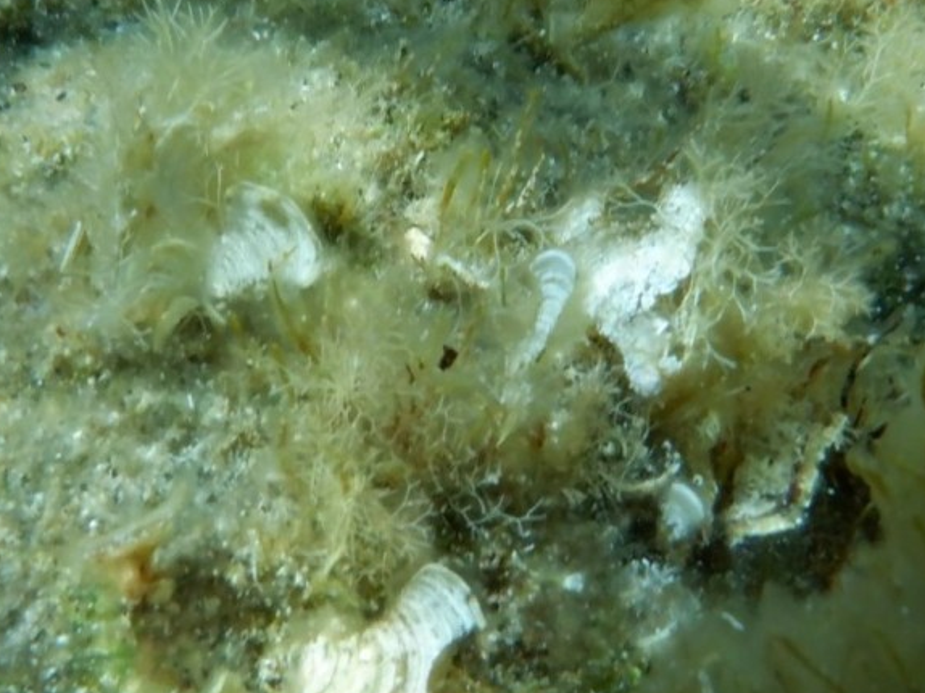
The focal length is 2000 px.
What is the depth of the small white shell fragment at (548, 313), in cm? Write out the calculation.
Edges: (548, 248), (524, 369)
True span ≈ 3.0 cm
Apparent span = √((548 − 524)² + (369 − 248)²) = 123 px
Depth = focal length × true span ÷ apparent span = 2000 × 3.0 ÷ 123 = 48.8 cm
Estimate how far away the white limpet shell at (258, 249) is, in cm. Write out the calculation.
Edges: (206, 263), (325, 263)
True span ≈ 2.8 cm
Apparent span = 325 − 206 = 119 px
Depth = focal length × true span ÷ apparent span = 2000 × 2.8 ÷ 119 = 47.1 cm
